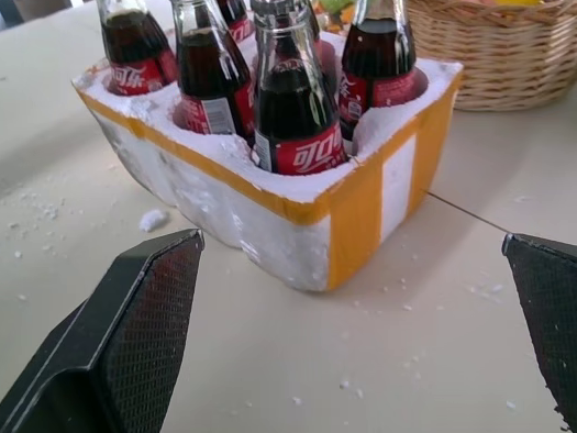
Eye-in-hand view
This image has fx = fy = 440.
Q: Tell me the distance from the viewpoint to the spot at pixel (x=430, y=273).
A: Roughly 290 millimetres.
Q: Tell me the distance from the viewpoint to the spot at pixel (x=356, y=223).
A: Roughly 257 millimetres.
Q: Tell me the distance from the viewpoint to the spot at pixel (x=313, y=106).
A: Roughly 223 millimetres.
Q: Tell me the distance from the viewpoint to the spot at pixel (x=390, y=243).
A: Roughly 311 millimetres.
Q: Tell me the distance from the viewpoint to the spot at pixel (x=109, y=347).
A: Roughly 59 millimetres.
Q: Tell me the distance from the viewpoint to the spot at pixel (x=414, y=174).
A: Roughly 288 millimetres.
